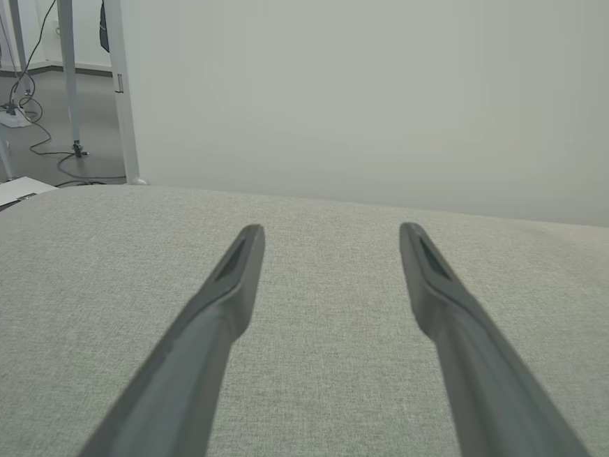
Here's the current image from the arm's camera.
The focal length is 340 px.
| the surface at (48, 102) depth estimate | 171.4 cm |
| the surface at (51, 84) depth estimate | 198.1 cm |
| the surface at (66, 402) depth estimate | 19.9 cm |
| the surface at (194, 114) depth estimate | 61.2 cm |
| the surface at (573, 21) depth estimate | 49.4 cm |
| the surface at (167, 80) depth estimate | 58.4 cm |
